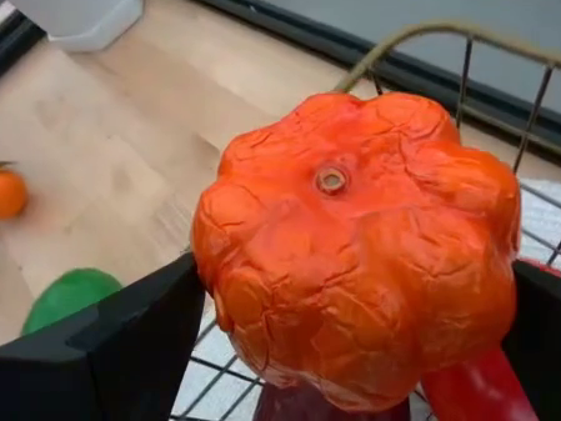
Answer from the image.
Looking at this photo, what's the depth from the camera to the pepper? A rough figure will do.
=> About 3 inches
